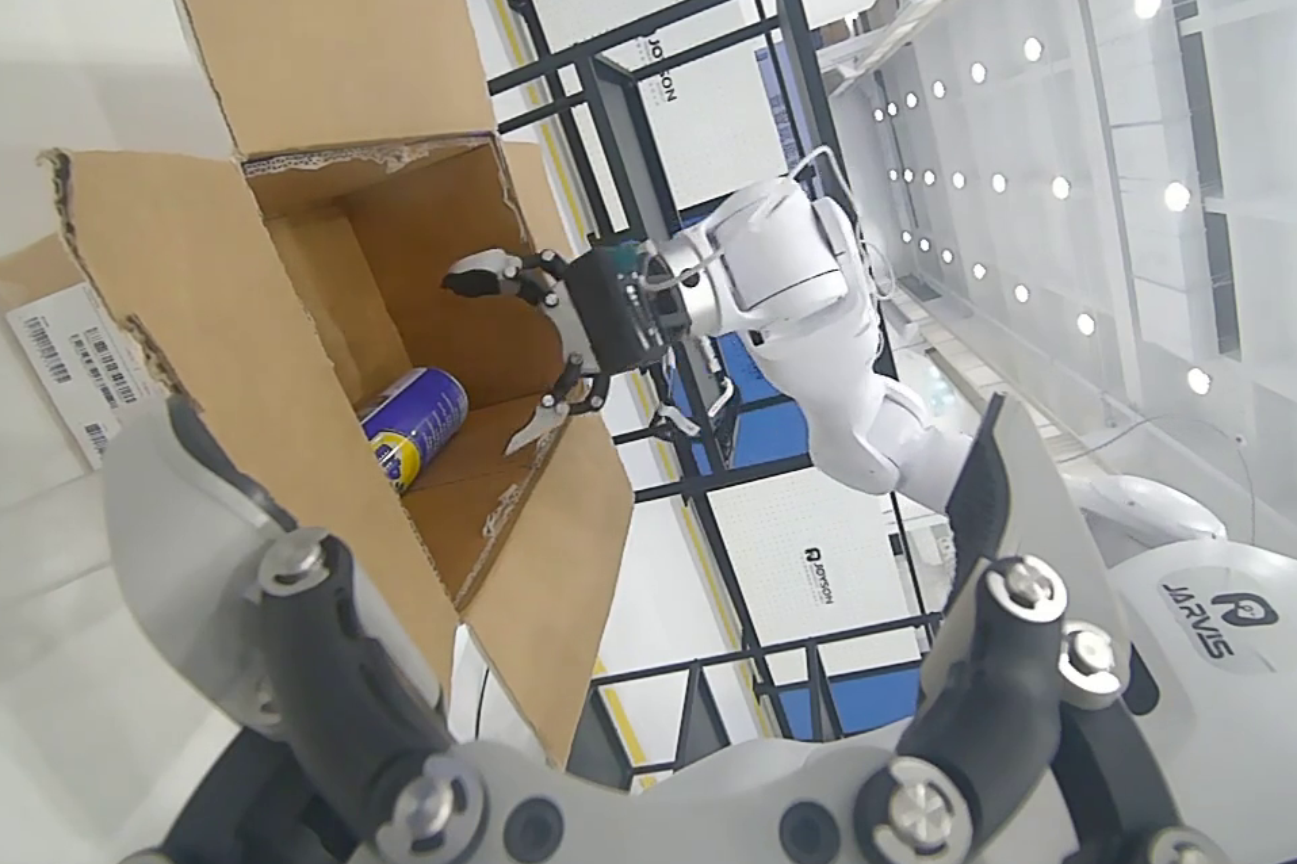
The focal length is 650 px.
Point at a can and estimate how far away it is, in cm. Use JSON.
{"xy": [416, 419], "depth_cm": 48.1}
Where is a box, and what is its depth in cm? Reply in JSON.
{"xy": [351, 42], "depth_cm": 33.5}
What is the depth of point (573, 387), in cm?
44.9
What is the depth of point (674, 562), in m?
3.274
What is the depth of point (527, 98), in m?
2.973
